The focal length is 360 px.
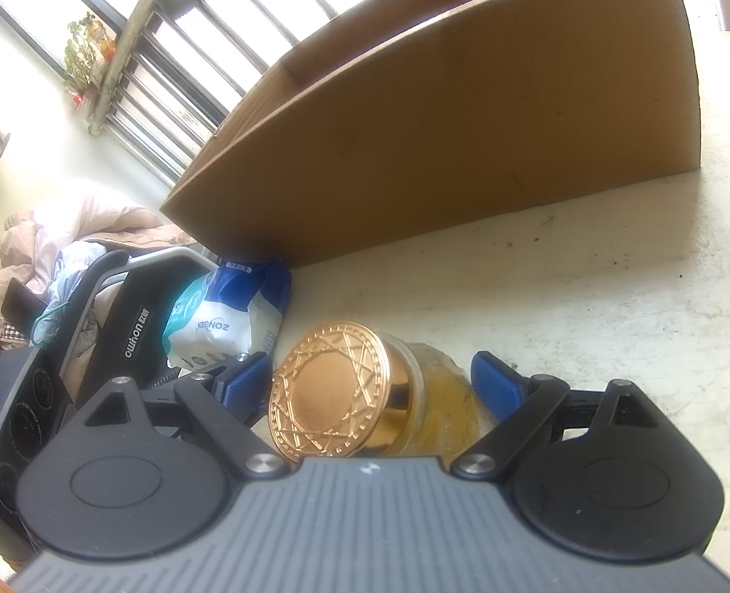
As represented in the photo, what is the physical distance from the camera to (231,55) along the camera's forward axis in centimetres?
75.0

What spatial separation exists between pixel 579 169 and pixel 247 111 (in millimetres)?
364

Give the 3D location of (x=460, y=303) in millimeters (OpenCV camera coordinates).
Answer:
(54, 5, 200)

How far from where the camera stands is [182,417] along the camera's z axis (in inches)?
3.14

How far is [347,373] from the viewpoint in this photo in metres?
0.113

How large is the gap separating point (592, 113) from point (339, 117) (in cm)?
13.0

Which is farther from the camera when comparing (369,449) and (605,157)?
(605,157)

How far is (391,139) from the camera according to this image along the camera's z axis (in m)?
0.179

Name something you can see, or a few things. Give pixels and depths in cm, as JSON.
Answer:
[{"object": "jar", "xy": [442, 403], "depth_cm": 11.4}, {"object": "lid", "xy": [336, 399], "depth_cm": 11.0}]

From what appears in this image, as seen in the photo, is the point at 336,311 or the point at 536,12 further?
the point at 336,311

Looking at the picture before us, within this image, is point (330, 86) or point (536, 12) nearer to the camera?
point (536, 12)

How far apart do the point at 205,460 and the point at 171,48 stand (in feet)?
3.855

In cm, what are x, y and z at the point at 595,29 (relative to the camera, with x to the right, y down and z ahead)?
(9.6, -10.8, 9.4)

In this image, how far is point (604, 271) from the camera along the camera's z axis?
0.499ft

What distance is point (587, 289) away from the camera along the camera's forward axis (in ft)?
0.506

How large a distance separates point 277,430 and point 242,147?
17.2 cm

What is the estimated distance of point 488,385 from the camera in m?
0.110

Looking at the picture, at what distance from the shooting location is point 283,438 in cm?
11.2
